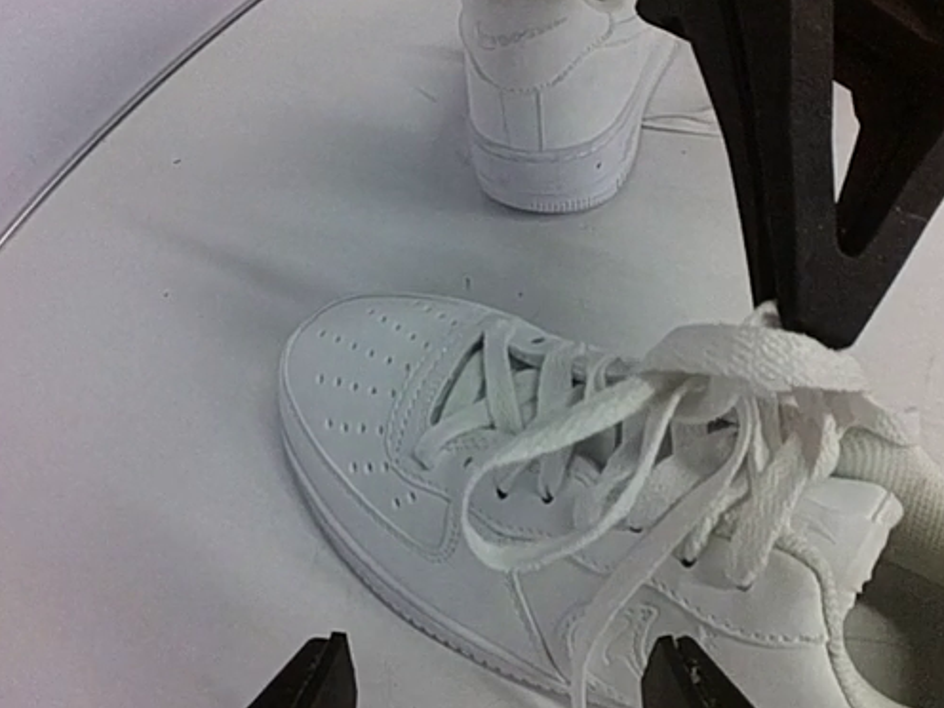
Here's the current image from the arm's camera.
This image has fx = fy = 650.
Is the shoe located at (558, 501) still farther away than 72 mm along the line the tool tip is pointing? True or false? False
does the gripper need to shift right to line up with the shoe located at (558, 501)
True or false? True
